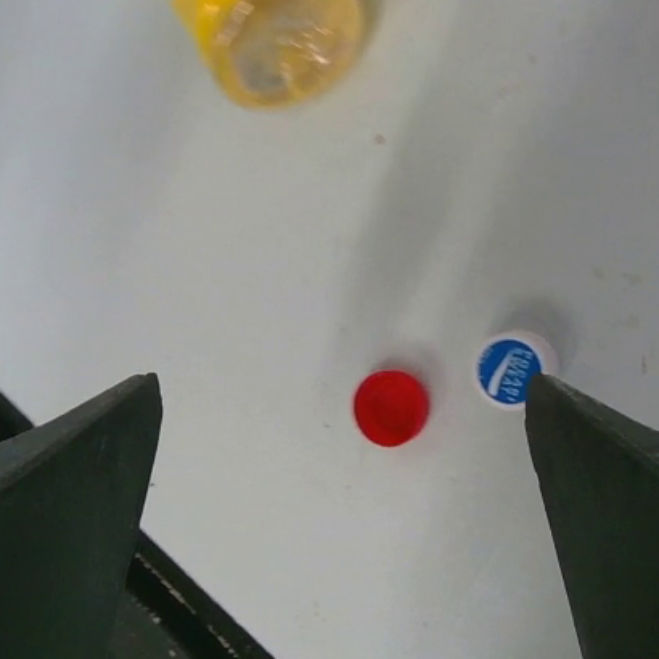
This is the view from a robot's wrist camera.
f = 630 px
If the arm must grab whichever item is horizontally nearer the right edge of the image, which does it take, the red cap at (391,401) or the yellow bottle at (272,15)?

the red cap

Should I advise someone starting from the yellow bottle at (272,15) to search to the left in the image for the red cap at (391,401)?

no

